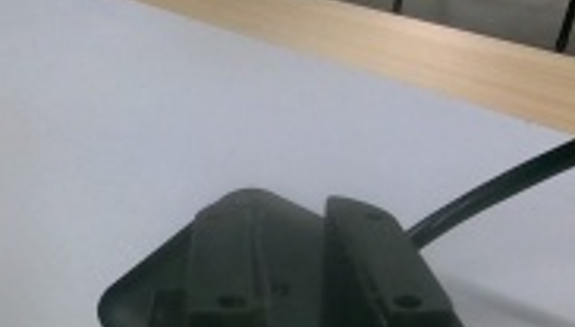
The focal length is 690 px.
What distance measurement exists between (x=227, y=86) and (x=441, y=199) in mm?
129

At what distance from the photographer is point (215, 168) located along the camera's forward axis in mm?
293

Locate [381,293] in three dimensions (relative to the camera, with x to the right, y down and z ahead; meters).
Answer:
(0.011, 0.015, 0.078)

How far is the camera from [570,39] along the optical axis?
162.2 centimetres

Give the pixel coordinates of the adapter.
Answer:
(146,290)

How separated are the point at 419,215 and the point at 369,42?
0.174 meters

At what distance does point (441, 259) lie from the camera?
0.244m

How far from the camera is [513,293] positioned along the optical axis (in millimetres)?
231

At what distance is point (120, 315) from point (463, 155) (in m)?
0.180

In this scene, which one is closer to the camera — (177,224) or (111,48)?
(177,224)

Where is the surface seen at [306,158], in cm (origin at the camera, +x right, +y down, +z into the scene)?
(0.7, -0.2, 29.6)

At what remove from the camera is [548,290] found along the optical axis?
0.759ft

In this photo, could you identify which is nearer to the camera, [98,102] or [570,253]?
[570,253]

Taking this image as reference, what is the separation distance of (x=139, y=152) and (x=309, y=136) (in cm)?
7.6

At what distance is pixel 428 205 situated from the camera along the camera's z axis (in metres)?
0.267

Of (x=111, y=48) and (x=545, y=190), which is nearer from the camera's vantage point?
(x=545, y=190)

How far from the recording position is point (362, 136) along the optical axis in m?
0.306

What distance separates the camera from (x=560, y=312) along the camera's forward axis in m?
0.224
